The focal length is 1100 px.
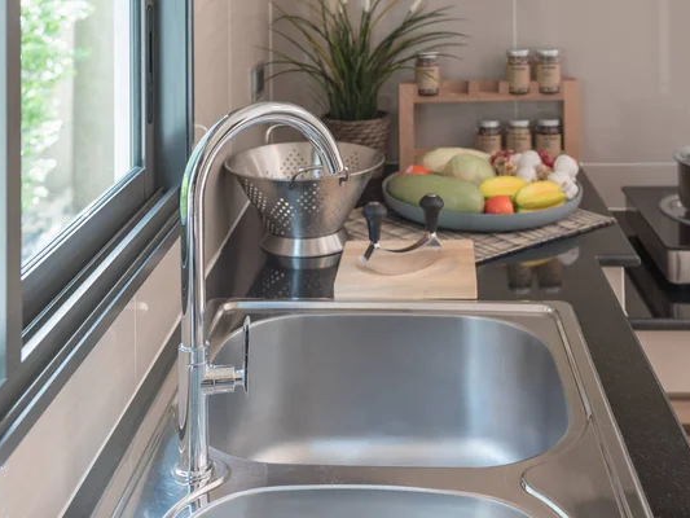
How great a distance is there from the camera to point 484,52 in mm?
2620

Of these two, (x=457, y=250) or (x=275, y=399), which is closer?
(x=275, y=399)

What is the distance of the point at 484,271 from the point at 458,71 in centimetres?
96

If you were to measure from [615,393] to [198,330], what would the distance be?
52 cm

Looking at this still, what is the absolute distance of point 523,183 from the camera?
81.7 inches

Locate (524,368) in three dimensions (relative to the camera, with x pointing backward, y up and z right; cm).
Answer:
(-147, -15, 24)

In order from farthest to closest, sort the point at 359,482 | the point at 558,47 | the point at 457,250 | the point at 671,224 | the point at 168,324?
1. the point at 558,47
2. the point at 671,224
3. the point at 457,250
4. the point at 168,324
5. the point at 359,482

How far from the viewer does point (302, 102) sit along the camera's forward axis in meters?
2.66

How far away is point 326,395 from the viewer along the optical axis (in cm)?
155

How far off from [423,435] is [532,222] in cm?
61

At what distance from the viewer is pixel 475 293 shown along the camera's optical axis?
1622 mm

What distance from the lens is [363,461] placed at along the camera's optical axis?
1486mm

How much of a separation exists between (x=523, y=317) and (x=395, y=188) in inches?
25.3

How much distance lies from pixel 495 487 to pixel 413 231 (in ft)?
3.25

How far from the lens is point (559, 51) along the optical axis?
2583 millimetres

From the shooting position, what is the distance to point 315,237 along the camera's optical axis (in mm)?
1844

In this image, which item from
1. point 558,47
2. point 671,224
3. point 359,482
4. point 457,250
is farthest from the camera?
point 558,47

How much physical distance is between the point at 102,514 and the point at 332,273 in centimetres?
83

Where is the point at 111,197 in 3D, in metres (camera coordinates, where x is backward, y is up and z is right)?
(-1.31, 0.07, -0.28)

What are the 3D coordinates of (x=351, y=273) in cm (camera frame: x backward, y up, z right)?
(-168, -2, 1)

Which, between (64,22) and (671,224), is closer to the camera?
(64,22)

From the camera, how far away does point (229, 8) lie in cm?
193
